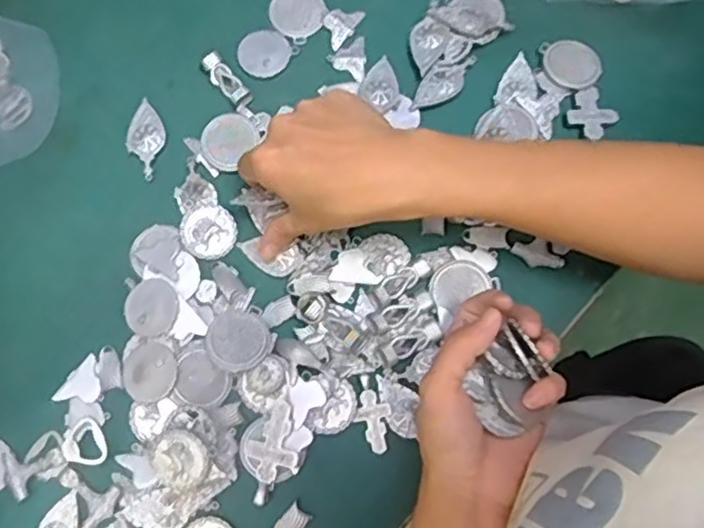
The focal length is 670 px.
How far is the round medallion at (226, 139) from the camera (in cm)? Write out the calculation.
Endpoints: (247, 117), (208, 166)
Real span ~ 4.3 cm
Apparent span = sqrt((247 - 208)**2 + (166 - 117)**2) = 63 px
Distance from the camera = focal length * real span / apparent span = 670 * 4.3 / 63 = 45.7 cm
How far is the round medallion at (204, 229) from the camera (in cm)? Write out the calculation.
Endpoints: (179, 232), (237, 232)
Real span ~ 3.9 cm
Apparent span = 237 - 179 = 58 px
Distance from the camera = focal length * real span / apparent span = 670 * 3.9 / 58 = 45.1 cm
